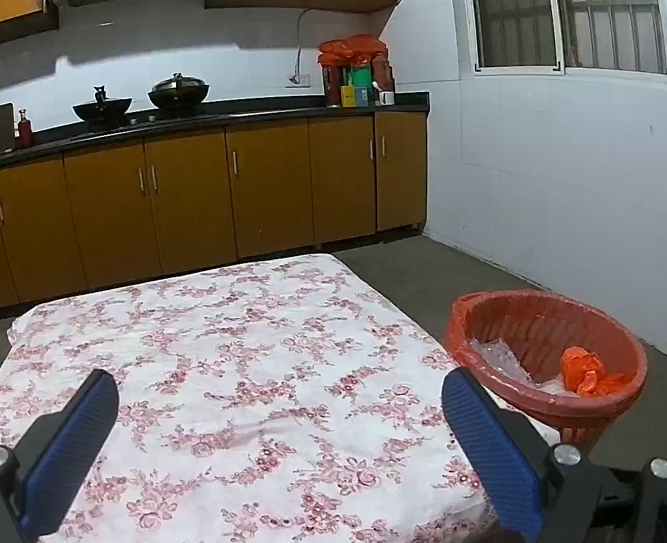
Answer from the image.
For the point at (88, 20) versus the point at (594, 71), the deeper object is the point at (88, 20).
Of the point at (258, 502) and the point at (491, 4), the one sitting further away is the point at (491, 4).
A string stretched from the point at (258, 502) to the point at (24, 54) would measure 2.5 m.
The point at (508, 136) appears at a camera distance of 1.7 m.
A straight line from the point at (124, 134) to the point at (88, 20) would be 1.0 m long.
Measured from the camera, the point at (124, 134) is 1.5 m away.
